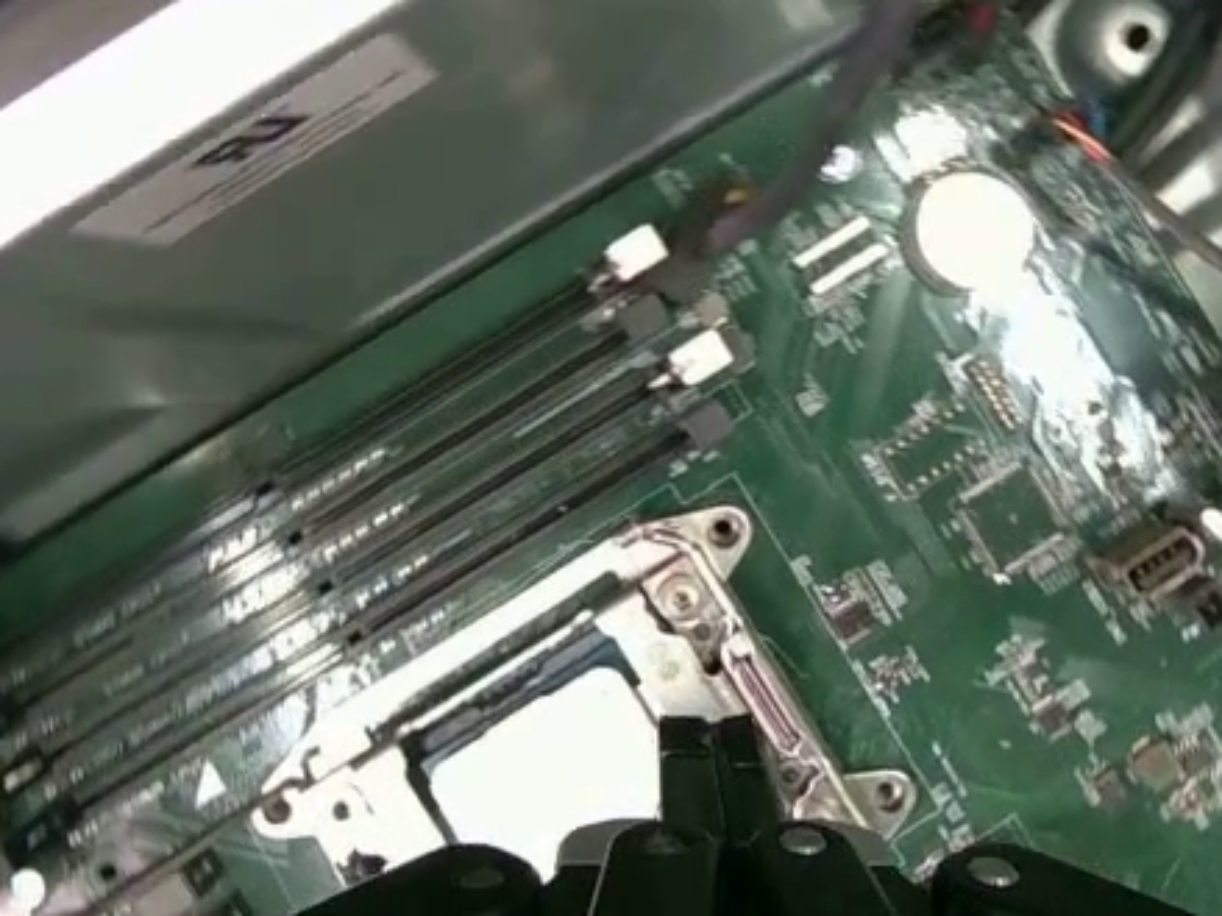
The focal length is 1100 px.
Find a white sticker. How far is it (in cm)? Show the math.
Position in the image: (382, 70)
Endpoints: (112, 239), (412, 51)
Span in pixels = √((412 - 112)² + (239 - 51)²) = 354 px
Physical span ≈ 3.1 cm
Depth = focal length × physical span / span in pixels = 1100 × 3.1 / 354 = 9.6 cm
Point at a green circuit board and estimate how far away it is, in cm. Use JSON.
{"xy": [953, 460], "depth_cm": 20.0}
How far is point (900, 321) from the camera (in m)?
0.201
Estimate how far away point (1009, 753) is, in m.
0.198
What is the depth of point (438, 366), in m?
0.198
